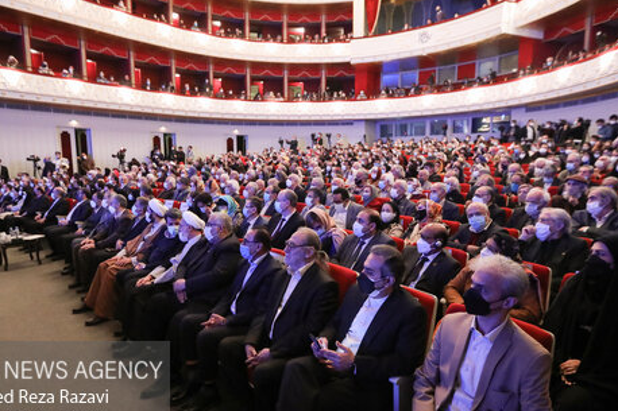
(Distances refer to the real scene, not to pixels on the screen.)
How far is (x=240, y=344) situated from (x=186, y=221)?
1.50 metres

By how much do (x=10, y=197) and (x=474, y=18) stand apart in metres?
18.0

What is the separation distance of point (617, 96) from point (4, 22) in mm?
19973

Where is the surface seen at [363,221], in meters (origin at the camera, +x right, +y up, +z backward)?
(0.46, -0.14, -3.41)

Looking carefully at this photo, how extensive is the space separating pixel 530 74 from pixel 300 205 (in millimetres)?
13257

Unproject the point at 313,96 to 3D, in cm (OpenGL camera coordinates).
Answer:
(21, 603, -2223)

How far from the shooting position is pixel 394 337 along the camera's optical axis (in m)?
2.01

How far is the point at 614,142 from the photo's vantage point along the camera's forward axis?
861 centimetres

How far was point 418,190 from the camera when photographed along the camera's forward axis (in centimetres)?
593

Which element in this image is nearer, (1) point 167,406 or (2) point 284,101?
(1) point 167,406

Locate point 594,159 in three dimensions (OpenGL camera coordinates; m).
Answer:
(5.73, 0.91, -8.37)

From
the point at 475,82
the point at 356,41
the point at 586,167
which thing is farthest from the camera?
the point at 356,41

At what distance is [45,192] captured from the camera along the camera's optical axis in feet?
28.5

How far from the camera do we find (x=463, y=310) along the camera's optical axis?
6.94 feet

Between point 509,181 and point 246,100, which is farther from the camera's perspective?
point 246,100

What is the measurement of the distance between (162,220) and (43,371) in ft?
5.83

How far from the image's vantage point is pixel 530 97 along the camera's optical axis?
597 inches

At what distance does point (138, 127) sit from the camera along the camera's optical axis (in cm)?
1775

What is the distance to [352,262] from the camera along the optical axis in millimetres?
3616

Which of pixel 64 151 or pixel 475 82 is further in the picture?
pixel 475 82

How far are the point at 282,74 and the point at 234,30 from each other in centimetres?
369

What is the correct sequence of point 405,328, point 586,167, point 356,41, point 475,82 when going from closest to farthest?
1. point 405,328
2. point 586,167
3. point 475,82
4. point 356,41

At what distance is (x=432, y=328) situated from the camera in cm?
219
